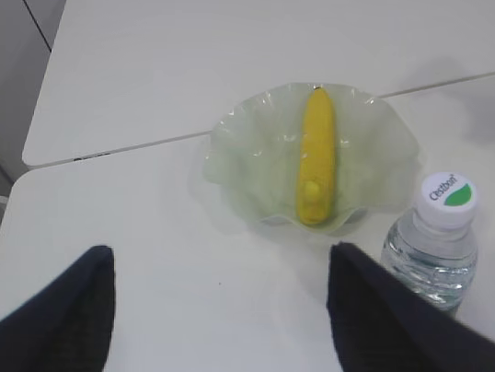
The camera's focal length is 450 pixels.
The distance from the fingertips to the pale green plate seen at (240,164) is 405 mm.
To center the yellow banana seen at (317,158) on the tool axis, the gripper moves 107 mm right and 96 mm down.
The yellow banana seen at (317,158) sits 477 mm from the camera.
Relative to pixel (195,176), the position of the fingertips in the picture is lower.
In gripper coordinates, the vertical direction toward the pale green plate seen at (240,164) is down.
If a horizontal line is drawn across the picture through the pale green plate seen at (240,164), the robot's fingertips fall below it.
